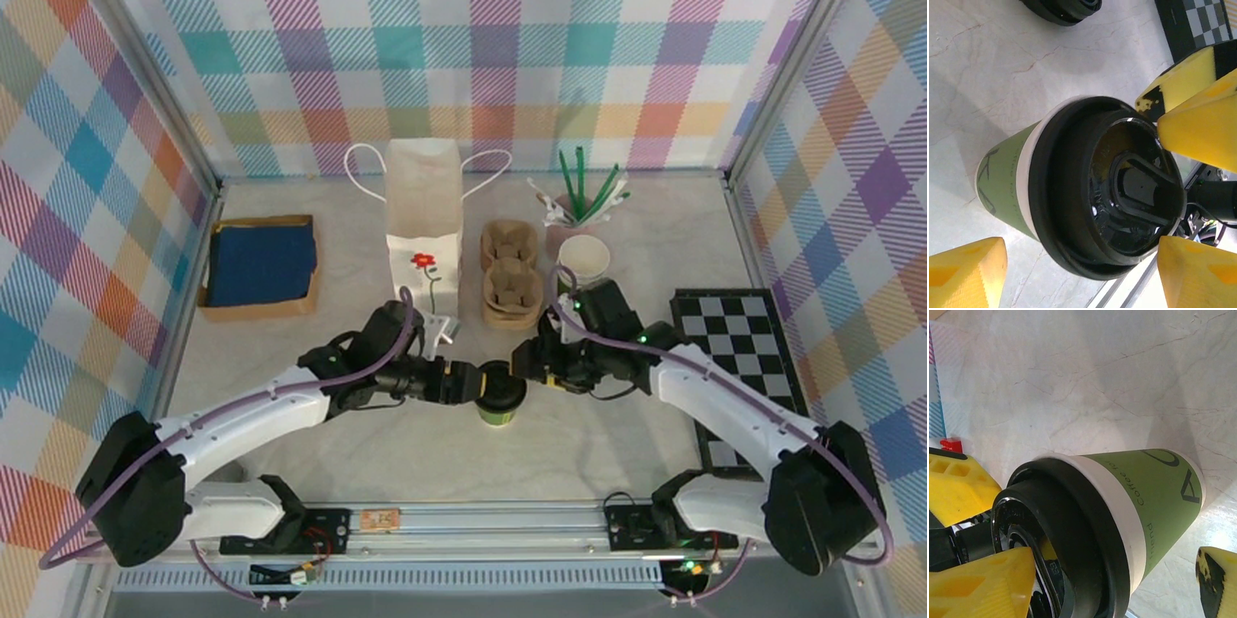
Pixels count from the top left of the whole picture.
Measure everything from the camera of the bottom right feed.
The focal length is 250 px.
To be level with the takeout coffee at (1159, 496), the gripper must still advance 1.6 inches.
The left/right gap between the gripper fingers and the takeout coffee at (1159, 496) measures 0.9 inches to the right.
